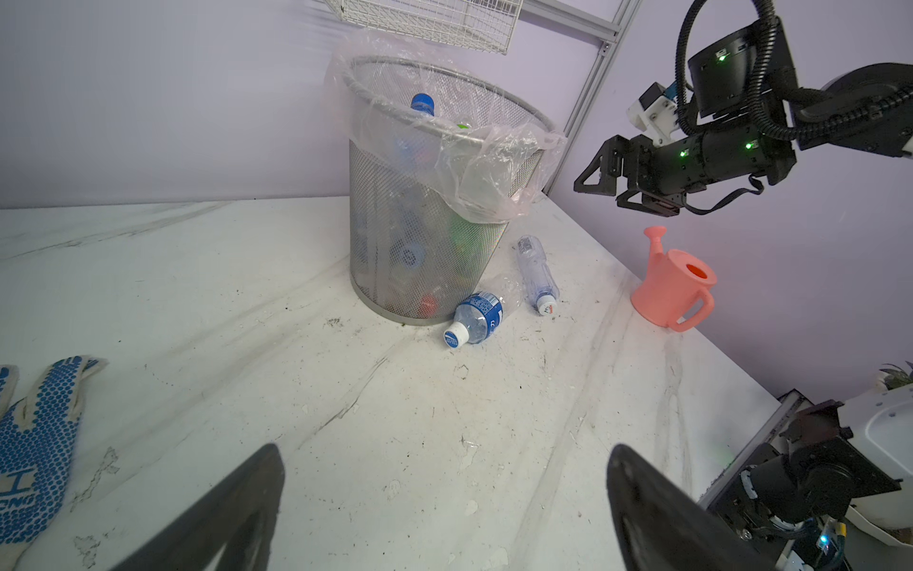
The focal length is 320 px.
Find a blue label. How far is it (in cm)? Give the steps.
Position in the image: (480, 300)
Edge pixels: (476, 293), (497, 326)
Span in pixels = √((497 - 476)² + (326 - 293)²) = 39 px
Physical span ≈ 5.5 cm
Distance from the camera = focal length × physical span / span in pixels = 320 × 5.5 / 39 = 45.1 cm
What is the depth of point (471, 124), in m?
0.504
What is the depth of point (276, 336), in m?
0.423
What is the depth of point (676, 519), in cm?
6.9
